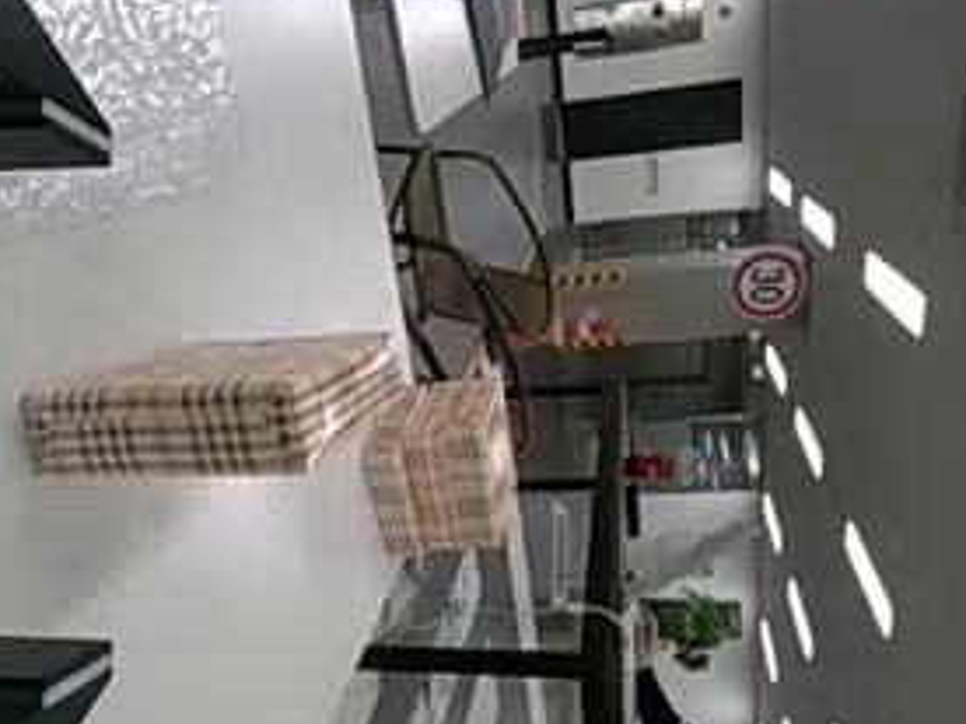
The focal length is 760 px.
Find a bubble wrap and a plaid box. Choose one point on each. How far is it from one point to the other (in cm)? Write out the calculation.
Bubble wrap: at (134, 29), depth ≈ 30.4 cm
Plaid box: at (439, 456), depth ≈ 57.1 cm
Gap in the image plane ≈ 22.4 cm
Depth gap = 57.1 - 30.4 = 26.7 cm
Straight-line distance = √(gap in the image plane² + depth gap²) = √(22.4² + 26.7²) = 34.9 cm
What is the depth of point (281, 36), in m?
0.486
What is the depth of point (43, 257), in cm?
28.0
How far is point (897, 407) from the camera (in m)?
4.962
